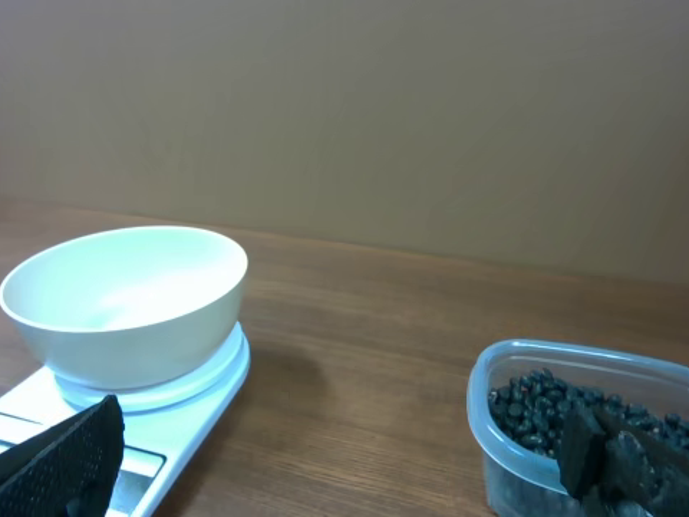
Input: How far is the bowl at (119,302) from where the fingertips are?
Output: Roughly 0.368 m
Input: Do you need to move left to be aligned with the scale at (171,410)? (Y/N)
Output: Y
Input: How far should I advance the hand so its fingertips are level with the scale?
Output: Roughly 0.176 m
